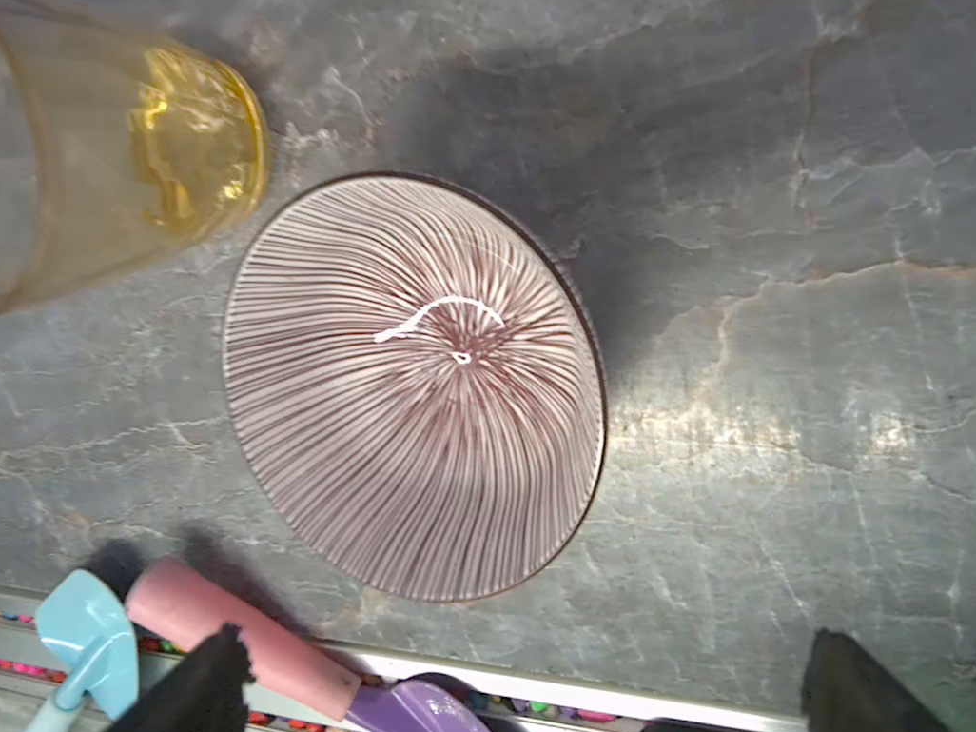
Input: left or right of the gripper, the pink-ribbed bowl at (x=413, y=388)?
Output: left
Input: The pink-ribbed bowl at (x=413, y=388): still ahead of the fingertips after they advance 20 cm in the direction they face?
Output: No
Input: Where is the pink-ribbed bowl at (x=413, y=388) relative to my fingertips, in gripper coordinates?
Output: Left: 3.5 cm, down: 3.3 cm, forward: 12.0 cm
